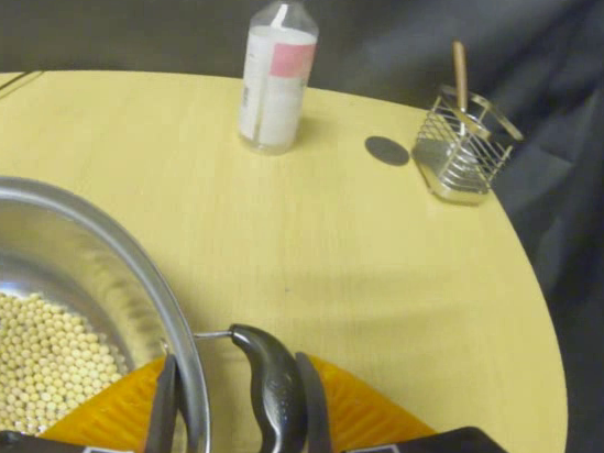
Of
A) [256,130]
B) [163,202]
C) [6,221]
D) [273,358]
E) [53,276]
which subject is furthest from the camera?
[256,130]

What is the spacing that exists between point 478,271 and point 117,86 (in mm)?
504

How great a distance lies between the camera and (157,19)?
14.57 inches

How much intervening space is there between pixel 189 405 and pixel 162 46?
0.492 metres

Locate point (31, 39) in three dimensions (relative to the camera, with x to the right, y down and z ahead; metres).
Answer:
(-0.398, -0.331, 0.348)

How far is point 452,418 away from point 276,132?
33.0 centimetres

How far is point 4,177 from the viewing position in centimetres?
14.9

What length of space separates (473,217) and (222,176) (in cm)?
27.8

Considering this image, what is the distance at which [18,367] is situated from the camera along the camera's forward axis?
0.149 m

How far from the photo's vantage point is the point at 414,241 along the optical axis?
1.054 feet

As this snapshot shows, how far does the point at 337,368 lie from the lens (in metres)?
0.133

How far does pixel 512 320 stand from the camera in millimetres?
283

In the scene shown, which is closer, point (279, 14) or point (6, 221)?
point (6, 221)

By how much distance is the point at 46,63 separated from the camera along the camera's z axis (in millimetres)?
390

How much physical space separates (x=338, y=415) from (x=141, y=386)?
0.070 m

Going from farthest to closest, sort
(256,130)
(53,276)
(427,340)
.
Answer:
(256,130) → (427,340) → (53,276)

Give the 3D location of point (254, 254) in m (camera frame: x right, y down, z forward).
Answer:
(-0.036, 0.025, 0.271)

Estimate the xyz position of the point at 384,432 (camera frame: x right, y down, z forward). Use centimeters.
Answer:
(2.8, 6.8, 8.6)

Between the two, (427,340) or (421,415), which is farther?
(427,340)

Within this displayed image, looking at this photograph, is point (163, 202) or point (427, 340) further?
point (163, 202)

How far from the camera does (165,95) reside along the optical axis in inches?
15.81

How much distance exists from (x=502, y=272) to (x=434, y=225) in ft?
0.308

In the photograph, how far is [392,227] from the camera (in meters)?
0.328
